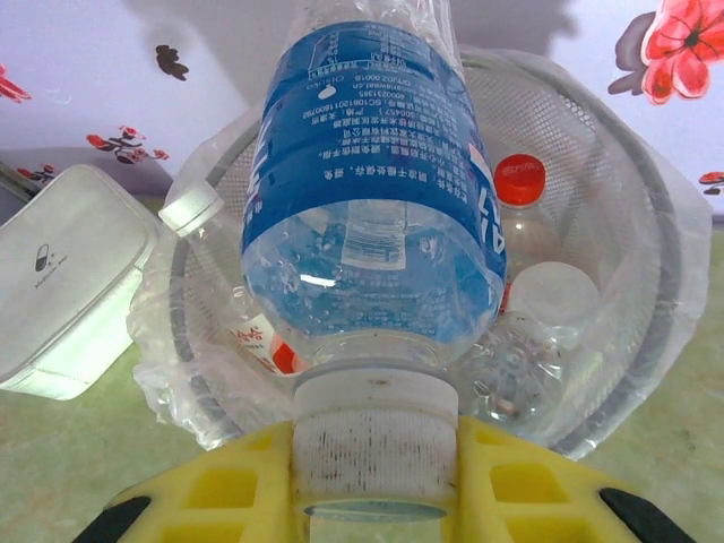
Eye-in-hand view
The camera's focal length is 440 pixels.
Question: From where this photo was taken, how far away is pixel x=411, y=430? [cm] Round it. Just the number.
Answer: 7

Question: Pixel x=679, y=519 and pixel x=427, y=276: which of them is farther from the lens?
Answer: pixel x=679, y=519

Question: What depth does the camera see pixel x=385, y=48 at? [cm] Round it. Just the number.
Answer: 12

